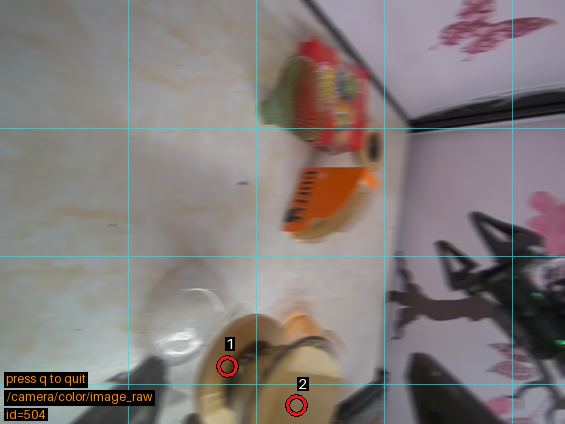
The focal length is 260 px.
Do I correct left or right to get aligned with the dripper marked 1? Left
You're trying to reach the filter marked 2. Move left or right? Right
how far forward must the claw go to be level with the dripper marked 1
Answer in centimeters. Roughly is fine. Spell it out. Nine centimetres
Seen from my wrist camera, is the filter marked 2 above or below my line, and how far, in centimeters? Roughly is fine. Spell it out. Fifteen centimetres down
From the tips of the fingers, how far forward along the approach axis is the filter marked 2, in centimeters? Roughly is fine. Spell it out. Eight centimetres
